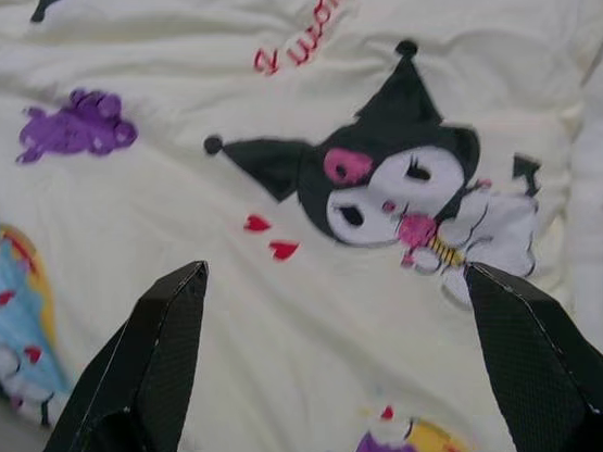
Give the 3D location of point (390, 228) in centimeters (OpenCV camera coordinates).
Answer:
(7.0, 0.2, 34.4)

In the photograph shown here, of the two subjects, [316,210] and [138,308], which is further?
[316,210]

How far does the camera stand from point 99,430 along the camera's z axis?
0.066 metres

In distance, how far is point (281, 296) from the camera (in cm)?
33.5

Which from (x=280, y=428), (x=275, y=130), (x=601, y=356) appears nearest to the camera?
(x=601, y=356)

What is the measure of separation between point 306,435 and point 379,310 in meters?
0.097

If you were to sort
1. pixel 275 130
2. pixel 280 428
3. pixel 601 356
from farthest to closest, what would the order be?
pixel 275 130, pixel 280 428, pixel 601 356

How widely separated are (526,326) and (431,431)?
229 mm

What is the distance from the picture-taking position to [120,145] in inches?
15.95

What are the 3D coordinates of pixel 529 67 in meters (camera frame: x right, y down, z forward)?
(0.195, -0.135, 0.375)

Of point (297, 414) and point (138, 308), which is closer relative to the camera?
point (138, 308)

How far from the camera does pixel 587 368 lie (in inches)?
2.87

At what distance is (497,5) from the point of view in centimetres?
38.5

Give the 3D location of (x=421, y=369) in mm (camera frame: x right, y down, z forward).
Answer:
(81, 97, 300)

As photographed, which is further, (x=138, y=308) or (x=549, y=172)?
(x=549, y=172)

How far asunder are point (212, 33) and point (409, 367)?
0.366m

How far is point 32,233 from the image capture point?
34.9 centimetres

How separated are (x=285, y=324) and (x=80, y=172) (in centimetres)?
22.5

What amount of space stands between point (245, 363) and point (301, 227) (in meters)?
0.113

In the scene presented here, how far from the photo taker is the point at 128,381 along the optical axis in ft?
0.235

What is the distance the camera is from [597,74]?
375 millimetres

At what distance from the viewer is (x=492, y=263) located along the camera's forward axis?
31.9cm

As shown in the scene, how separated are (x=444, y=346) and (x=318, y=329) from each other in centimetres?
8.7
